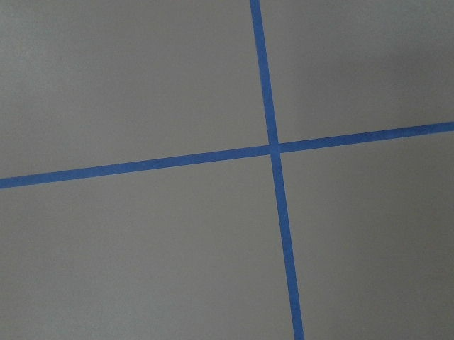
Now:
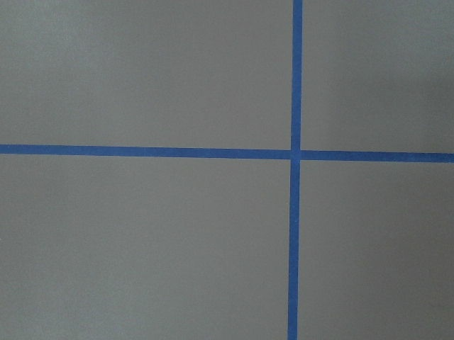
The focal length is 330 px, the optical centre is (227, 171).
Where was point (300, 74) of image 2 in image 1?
[267, 66]
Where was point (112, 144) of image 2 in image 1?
[85, 165]
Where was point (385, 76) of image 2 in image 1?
[352, 56]
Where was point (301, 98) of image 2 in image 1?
[271, 90]
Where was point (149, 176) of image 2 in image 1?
[129, 192]
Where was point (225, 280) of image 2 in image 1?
[222, 286]
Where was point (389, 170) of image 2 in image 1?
[370, 150]
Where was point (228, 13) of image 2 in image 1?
[185, 13]
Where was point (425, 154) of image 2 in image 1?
[403, 128]
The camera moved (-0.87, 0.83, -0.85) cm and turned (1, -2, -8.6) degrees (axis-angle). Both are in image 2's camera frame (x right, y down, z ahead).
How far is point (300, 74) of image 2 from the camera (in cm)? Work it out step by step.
Same point in image 1: (267, 66)
Lens distortion: small
Without the rotation = (267, 66) rotated by (-1, 2, 8.6) degrees = (293, 80)
Disparity in x = 293 - 300 = -7 px, too small to triangulate
Depth by eye ≈ 34.4 cm
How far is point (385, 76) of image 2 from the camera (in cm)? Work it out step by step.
Same point in image 1: (352, 56)
Lens distortion: small
Without the rotation = (352, 56) rotated by (-1, 2, 8.6) degrees = (380, 82)
Disparity in y = 82 - 76 = 6 px, too small to triangulate
Depth by eye ≈ 34.2 cm
